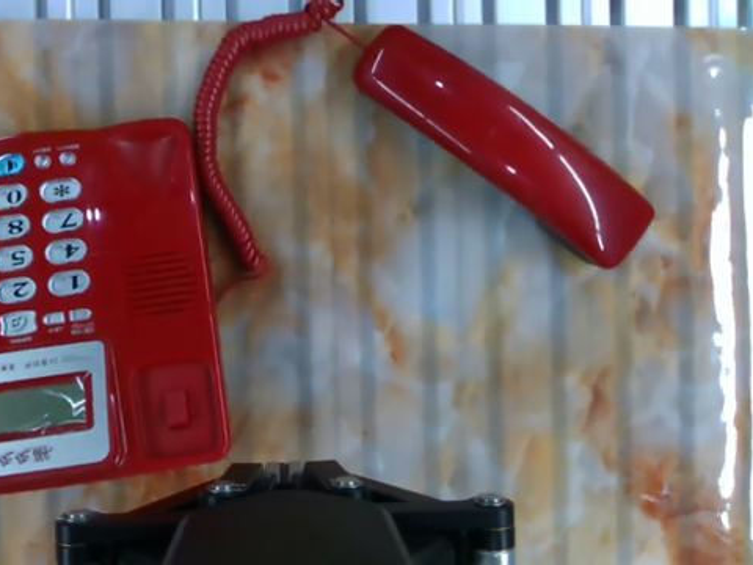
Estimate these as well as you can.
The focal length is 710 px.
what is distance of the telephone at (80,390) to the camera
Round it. The camera is 40 cm from the telephone at (80,390).
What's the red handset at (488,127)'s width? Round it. I'd put it at 5 cm.
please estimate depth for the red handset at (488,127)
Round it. That's 40 cm.
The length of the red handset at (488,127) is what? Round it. Roughly 19 cm.
